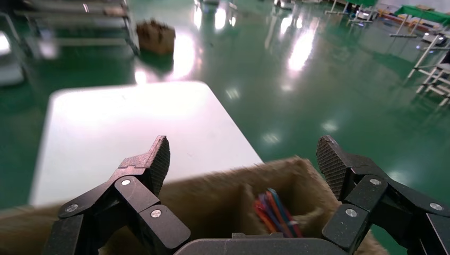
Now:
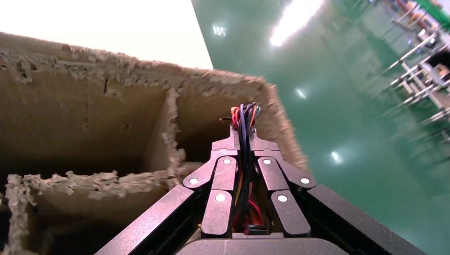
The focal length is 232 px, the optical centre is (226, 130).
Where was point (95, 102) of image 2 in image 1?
[202, 204]
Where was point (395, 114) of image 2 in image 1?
[435, 119]
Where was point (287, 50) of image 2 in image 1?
[301, 93]
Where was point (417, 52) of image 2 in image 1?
[430, 53]
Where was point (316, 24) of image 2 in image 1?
[319, 63]
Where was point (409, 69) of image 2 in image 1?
[429, 73]
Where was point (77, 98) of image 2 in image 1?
[193, 205]
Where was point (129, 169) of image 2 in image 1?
hidden
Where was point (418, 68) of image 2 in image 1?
[438, 69]
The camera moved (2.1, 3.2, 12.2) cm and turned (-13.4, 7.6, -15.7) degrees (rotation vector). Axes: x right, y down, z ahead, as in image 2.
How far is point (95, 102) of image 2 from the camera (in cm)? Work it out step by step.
In image 1: (202, 204)
Lens distortion: small
Without the rotation = (202, 204) rotated by (13.4, -7.6, 15.7) degrees = (160, 136)
Shift in x = 160 - 95 = 65 px
Pixels from centre = 160 - 226 = -66 px
Depth = (focal length × move right - pixels from centre × move ahead) / shift = (232 × 2.1 - (-66) × 12.2) / 65 = (487.2 - (-805.2)) / 65 = 1292.4 / 65 = 19.9 cm
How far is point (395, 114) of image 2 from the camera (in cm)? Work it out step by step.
In image 1: (435, 119)
Lens distortion: small
Without the rotation = (435, 119) rotated by (13.4, -7.6, 15.7) degrees = (390, 117)
Shift in x = 390 - 395 = -5 px, too small to triangulate
Depth ≈ 293.7 cm
